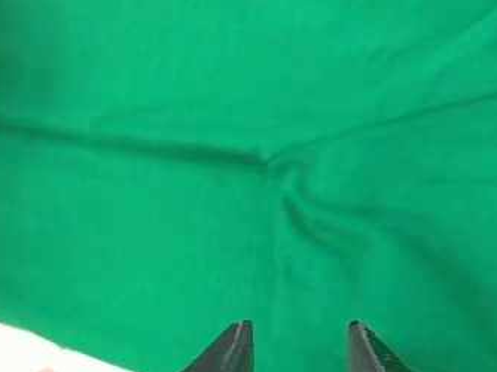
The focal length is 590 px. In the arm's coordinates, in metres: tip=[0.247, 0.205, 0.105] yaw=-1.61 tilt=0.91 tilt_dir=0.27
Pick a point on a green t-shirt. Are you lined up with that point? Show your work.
Green t-shirt: pixel (475, 143)
Going straight down, the gripper lands at: (383, 306)
Gap right in the picture ≈ 0.036 m
Gap up in the picture ≈ 0.062 m
Picture right, in the arm's axes = (cos(yaw), sin(yaw)) = (cos(-1.61), sin(-1.61)) = (-0.039, -0.999)
Picture up, in the arm's axes = (-sin(yaw), cos(yaw)) = (0.999, -0.039)
Move = gap right × picture right + gap up × picture up = 0.036 × (-0.039, -0.999) + 0.062 × (0.999, -0.039) = (0.061, -0.038) m
Goal = tip + move = (0.247, 0.205) + (0.061, -0.038) = (0.308, 0.167) m
Length of the move = √(0.061² + (-0.038)²) = 0.072 m
Lined up (within 0.02 m)? 0.072 ≥ 0.02, so no
